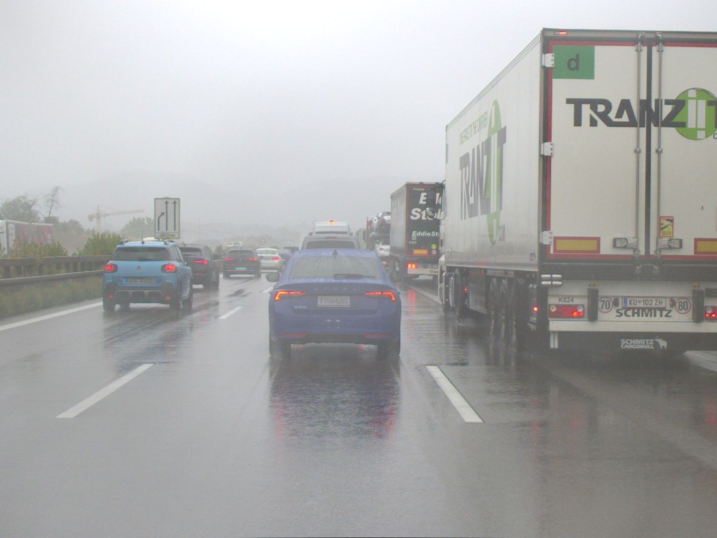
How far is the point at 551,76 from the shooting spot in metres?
18.0

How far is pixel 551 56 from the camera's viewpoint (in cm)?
1801

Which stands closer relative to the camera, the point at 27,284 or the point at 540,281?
the point at 540,281

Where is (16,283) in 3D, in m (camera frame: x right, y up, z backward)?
(-7.45, -0.32, -33.47)

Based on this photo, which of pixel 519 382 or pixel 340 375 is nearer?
pixel 519 382

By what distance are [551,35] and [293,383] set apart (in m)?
5.35

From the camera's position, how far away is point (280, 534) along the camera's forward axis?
8021mm

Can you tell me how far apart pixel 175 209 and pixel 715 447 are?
214ft

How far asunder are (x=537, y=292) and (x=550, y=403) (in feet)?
4.30

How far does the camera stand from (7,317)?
99.8 ft

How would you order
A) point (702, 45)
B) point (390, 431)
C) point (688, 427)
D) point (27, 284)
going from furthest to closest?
1. point (27, 284)
2. point (390, 431)
3. point (702, 45)
4. point (688, 427)

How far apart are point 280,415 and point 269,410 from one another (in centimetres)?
15

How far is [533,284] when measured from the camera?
20343mm

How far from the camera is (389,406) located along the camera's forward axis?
63.5 ft

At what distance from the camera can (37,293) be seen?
111 feet

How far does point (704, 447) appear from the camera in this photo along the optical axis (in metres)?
11.7

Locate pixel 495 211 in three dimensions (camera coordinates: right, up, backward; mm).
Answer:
(1614, 671, -18044)

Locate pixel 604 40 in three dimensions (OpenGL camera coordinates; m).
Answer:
(2.89, 2.66, -17.98)

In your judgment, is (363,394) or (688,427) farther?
(363,394)

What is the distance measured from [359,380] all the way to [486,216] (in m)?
2.80

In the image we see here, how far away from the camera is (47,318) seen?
3071 cm

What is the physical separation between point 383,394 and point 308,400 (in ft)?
3.12

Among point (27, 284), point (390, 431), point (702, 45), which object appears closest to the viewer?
point (702, 45)
